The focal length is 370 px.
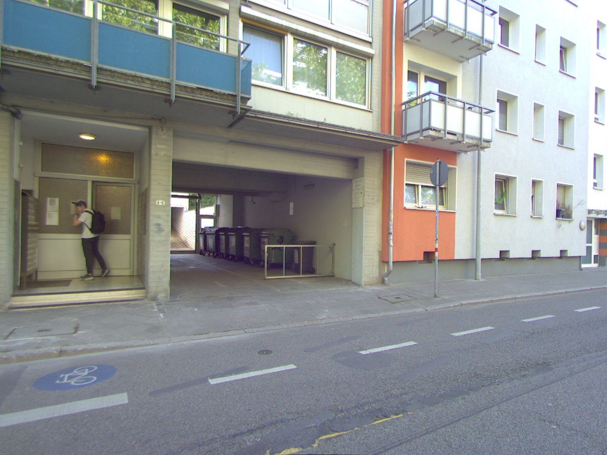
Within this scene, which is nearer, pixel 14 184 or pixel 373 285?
pixel 14 184

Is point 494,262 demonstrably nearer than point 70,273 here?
No

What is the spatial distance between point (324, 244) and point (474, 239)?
15.7 feet

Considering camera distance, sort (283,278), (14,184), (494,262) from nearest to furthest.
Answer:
(14,184) < (283,278) < (494,262)

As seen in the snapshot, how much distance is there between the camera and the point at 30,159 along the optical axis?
8676mm

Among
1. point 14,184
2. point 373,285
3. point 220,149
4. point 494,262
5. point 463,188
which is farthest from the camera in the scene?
point 494,262

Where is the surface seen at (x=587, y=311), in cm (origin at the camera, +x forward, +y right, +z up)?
(721, 569, -163)

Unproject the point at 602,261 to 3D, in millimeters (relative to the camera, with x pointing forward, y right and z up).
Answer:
(16288, 13579, -1476)

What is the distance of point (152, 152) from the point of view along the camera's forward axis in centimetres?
757

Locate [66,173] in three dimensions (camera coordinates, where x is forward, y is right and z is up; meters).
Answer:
(9.04, -5.52, 1.20)

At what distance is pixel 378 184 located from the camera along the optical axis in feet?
33.5

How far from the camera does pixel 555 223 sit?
14094 millimetres

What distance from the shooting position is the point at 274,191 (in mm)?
14958

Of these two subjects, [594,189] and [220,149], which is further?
[594,189]

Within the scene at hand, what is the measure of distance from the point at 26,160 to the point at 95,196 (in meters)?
1.50

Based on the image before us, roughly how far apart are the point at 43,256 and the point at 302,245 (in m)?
6.82

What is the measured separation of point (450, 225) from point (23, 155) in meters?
11.2

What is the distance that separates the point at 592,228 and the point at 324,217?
13292 mm

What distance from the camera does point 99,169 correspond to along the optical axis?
30.8 ft

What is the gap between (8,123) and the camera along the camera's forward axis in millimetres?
6737

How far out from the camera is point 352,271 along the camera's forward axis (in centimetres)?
1029

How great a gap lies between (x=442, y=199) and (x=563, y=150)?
6764 mm

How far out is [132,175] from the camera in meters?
9.70
